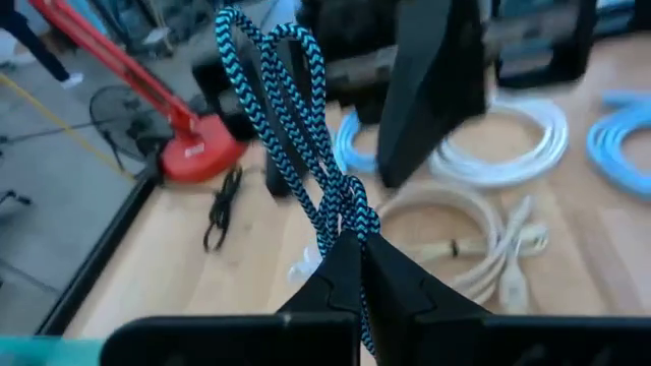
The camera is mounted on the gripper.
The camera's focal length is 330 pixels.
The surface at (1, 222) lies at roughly 2.53m from the camera.
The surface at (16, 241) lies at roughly 2.28m from the camera.
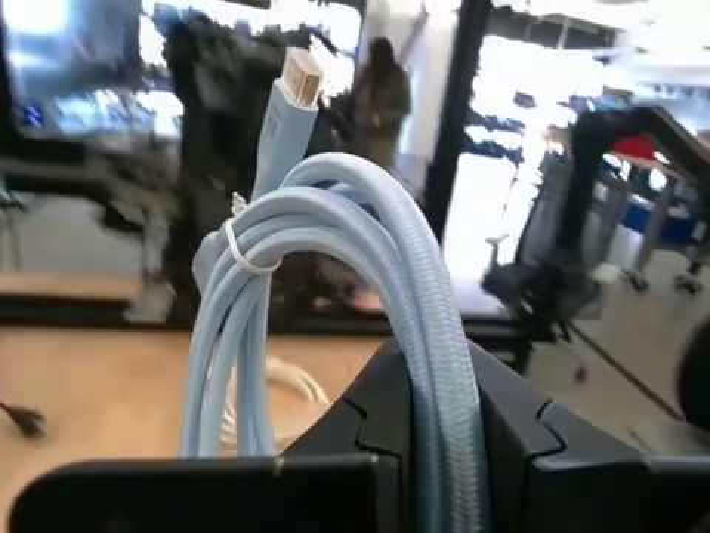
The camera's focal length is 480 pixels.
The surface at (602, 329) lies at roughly 2.98m from the camera.
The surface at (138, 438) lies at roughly 0.53m from the camera.
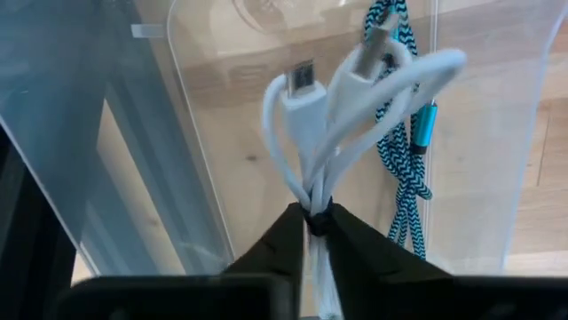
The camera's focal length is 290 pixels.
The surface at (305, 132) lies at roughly 0.09m from the camera.
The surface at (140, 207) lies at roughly 0.19m from the camera.
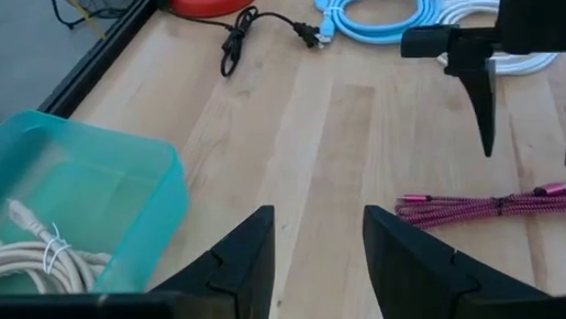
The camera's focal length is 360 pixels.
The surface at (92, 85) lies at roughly 0.46m from the camera.
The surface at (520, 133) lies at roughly 0.36m from the camera.
